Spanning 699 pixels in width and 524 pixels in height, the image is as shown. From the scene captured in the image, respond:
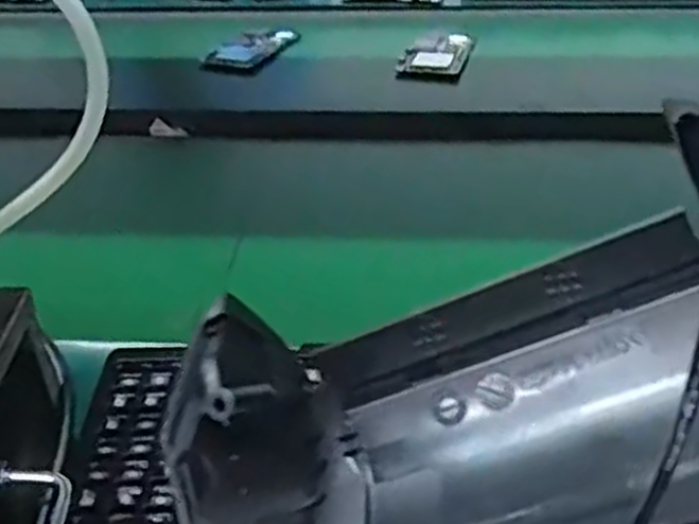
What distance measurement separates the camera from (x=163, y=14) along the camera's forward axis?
1.018m

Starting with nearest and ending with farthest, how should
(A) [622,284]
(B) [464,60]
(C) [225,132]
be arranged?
(A) [622,284]
(C) [225,132]
(B) [464,60]

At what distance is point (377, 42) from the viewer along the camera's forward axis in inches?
36.22

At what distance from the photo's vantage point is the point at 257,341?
13.2 cm

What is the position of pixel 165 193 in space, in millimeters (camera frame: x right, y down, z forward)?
(-170, -64, 764)

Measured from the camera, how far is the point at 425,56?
0.862 meters

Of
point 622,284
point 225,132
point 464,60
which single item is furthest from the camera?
point 464,60

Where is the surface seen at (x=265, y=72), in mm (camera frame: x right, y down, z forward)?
(-88, -200, 866)

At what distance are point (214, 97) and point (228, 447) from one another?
0.748m

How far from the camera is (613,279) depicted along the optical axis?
0.123 meters

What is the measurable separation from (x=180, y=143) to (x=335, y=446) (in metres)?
0.637

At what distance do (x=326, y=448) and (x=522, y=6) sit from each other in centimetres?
97.9

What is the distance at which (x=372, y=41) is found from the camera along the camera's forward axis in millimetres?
922

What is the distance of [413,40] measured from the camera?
91.1cm

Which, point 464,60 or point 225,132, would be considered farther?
point 464,60

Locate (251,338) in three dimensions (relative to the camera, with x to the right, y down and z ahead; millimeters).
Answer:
(-15, 12, 130)

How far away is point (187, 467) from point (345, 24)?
0.914 m

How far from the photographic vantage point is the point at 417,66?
2.793 ft

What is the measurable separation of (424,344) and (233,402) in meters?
0.037

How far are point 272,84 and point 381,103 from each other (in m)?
0.114

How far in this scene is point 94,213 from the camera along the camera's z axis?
0.759 metres

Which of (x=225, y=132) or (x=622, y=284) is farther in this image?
(x=225, y=132)
